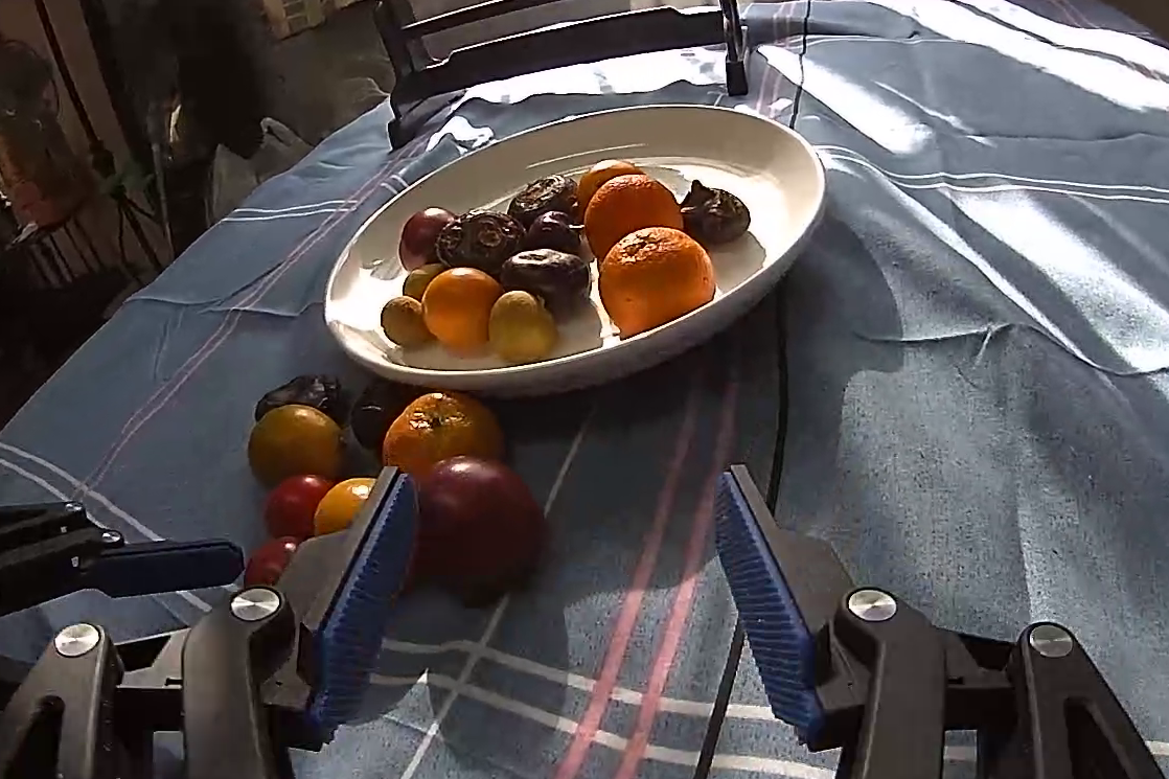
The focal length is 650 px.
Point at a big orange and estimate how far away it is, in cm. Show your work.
Pixel: (654, 277)
Opposite edges: (600, 298), (706, 253)
Span in the image = sqrt((706 - 600)^2 + (298 - 253)^2) = 115 px
True span ≈ 4.4 cm
Depth = focal length * true span / span in the image = 650 * 4.4 / 115 = 24.9 cm
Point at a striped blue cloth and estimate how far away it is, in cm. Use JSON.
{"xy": [1095, 347], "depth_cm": 18.7}
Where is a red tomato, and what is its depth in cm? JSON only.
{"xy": [293, 503], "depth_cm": 20.7}
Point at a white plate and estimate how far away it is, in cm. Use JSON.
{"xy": [747, 154], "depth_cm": 34.4}
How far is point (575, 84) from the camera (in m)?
0.62
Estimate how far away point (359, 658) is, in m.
0.08
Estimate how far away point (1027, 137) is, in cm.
32.8
